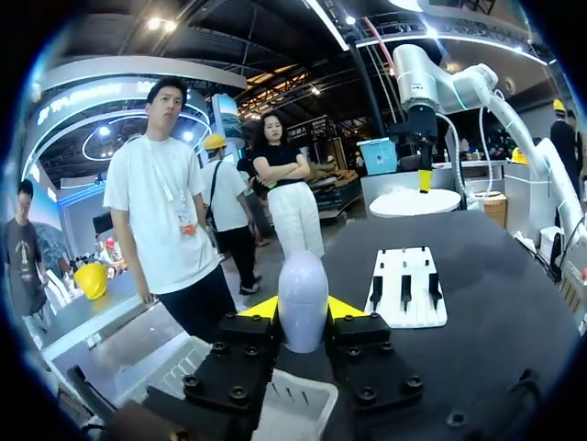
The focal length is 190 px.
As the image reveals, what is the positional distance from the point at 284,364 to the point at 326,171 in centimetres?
384.9

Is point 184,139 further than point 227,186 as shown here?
Yes

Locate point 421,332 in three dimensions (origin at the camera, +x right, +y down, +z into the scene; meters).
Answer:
(0.189, 0.170, 0.229)

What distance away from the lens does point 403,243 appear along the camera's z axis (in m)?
0.557

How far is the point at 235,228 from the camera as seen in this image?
1572 mm

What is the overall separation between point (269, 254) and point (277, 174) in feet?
5.498

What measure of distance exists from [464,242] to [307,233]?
3.469 ft

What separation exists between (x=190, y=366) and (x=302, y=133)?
22.631 ft

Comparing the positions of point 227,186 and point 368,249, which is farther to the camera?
point 227,186

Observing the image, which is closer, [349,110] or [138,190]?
[138,190]

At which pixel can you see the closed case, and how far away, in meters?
(303, 299), 0.084 meters

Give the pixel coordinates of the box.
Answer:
[299,410]

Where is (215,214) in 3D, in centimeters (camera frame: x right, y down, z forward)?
(-74.5, -8.7, 153.3)

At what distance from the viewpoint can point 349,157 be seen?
616.5cm

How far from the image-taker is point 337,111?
5.630 metres

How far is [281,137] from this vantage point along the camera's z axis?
4.424ft

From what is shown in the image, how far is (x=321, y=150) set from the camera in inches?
237.14

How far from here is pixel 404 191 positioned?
1351 mm

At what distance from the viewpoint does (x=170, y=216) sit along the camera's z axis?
24.52 inches
